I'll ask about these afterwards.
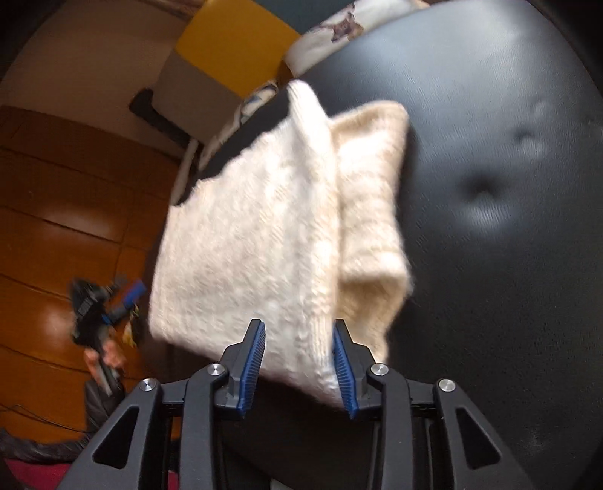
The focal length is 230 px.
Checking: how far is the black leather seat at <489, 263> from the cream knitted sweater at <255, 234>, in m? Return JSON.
{"value_m": 0.163}
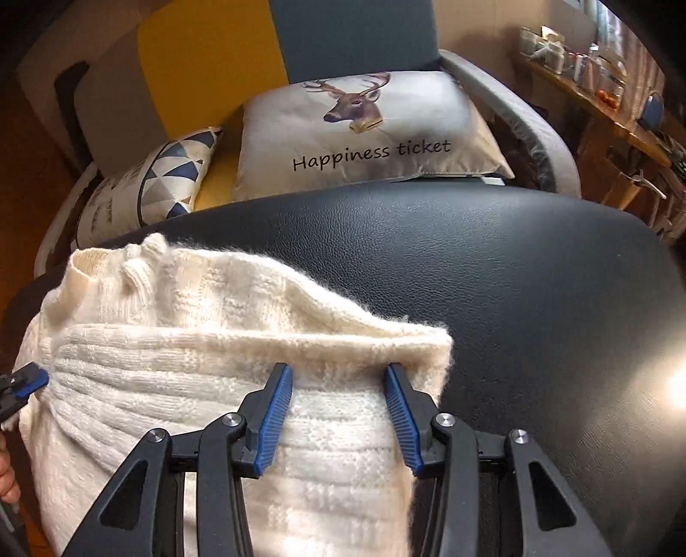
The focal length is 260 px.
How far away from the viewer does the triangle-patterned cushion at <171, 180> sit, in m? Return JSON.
{"value_m": 0.440}
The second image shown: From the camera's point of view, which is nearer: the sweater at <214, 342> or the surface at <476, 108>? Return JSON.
{"value": "sweater at <214, 342>"}
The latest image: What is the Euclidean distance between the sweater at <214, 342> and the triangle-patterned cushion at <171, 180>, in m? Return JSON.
{"value_m": 0.505}
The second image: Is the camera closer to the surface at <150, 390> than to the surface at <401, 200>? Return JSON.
{"value": true}
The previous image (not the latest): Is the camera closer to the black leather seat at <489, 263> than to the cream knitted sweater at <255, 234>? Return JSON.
{"value": true}
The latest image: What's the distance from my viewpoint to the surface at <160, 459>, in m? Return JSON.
{"value_m": 0.053}
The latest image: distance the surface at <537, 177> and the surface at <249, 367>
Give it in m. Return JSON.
{"value_m": 0.408}
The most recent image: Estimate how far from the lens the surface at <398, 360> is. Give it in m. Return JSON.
{"value_m": 0.111}
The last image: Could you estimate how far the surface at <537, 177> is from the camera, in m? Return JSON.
{"value_m": 0.265}
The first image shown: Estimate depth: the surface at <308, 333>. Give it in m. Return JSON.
{"value_m": 0.109}
